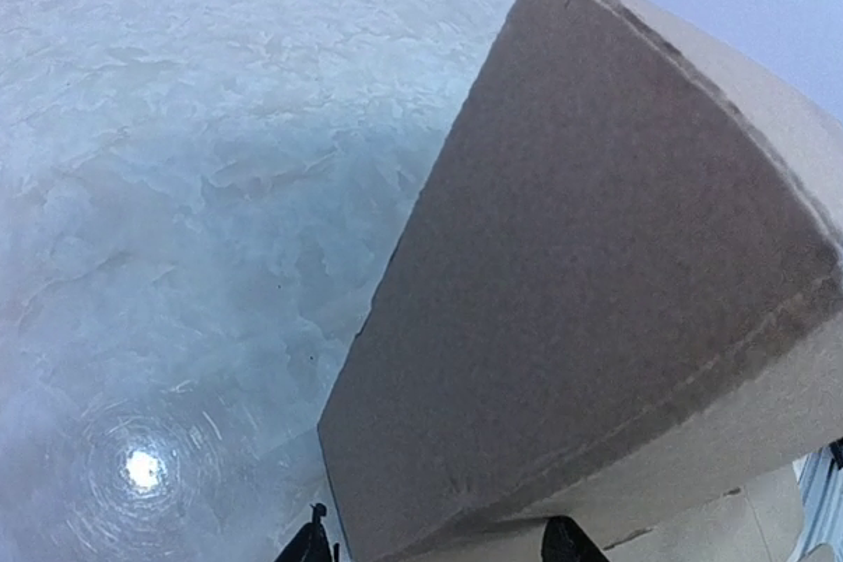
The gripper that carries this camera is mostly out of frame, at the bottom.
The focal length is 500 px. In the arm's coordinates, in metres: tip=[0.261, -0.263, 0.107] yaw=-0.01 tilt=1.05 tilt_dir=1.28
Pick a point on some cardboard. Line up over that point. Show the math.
Cardboard: pixel (618, 325)
Where the gripper would land: (329, 547)
Error right in the picture: about -0.001 m
Error up in the picture: about 0.022 m
Picture right, in the arm's axes = (cos(yaw), sin(yaw)) = (cos(-0.01), sin(-0.01)) = (1.000, -0.010)
Picture up, in the arm's axes = (-sin(yaw), cos(yaw)) = (0.010, 1.000)
Move = error right * picture right + error up * picture up = -0.001 * (1.000, -0.010) + 0.022 * (0.010, 1.000) = (-0.001, 0.022) m
New position = tip + move = (0.261, -0.263) + (-0.001, 0.022) = (0.260, -0.241) m
Length of the move = sqrt((-0.001)^2 + 0.022^2) = 0.022 m
Lined up to begin with (within 0.02 m)? 0.022 >= 0.02, so no
